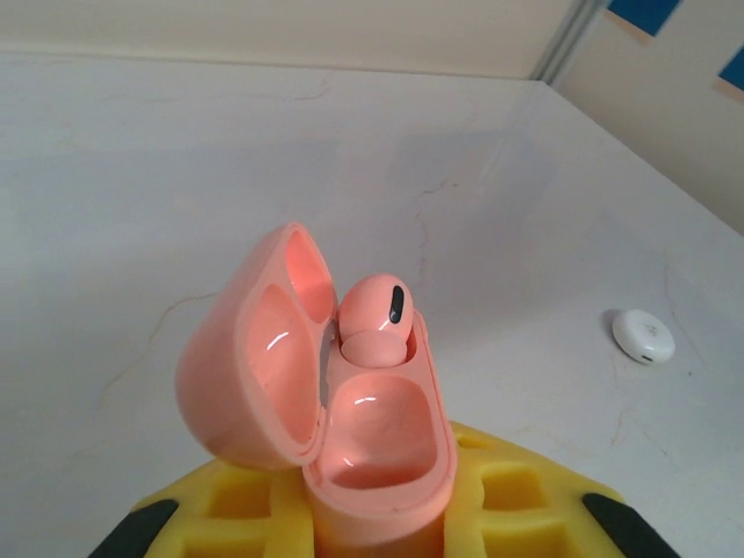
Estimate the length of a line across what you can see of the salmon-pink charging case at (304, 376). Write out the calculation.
Physical size ≈ 4.1 cm
Edges: (214, 307), (451, 490)
Apparent size = √((451 - 214)² + (490 - 307)²) = 299 px
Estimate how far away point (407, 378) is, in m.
0.078
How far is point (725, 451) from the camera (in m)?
0.326
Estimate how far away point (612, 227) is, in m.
0.505
